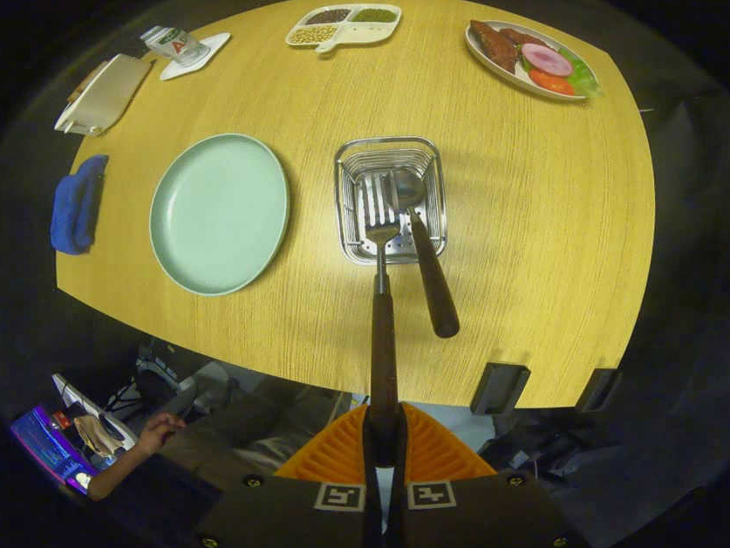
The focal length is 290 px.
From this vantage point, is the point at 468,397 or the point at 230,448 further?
the point at 230,448

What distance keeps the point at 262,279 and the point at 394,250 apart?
15.6cm

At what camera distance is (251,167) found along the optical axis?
296mm

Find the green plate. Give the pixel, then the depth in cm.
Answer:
(219, 213), 31.2 cm

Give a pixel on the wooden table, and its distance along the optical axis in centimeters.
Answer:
(529, 233), 26.6 centimeters

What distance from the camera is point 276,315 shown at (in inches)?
12.52

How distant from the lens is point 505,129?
0.842ft

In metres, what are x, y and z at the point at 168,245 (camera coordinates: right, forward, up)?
(-0.262, 0.316, 0.049)

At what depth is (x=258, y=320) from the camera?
12.70 inches

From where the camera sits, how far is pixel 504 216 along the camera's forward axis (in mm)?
269

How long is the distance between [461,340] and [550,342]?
113 millimetres

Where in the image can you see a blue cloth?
(78, 203)

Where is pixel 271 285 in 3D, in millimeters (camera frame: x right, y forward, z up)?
(-107, 315, -14)

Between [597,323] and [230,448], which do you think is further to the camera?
[230,448]

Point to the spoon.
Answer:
(423, 250)

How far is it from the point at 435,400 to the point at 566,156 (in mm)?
375

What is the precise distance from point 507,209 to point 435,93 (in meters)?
0.179

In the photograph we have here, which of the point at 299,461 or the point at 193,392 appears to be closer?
the point at 299,461

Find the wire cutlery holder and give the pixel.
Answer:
[389, 250]

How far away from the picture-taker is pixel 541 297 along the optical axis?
0.271 metres

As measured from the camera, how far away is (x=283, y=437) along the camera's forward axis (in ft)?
1.389

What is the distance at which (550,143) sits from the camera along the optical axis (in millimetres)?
248
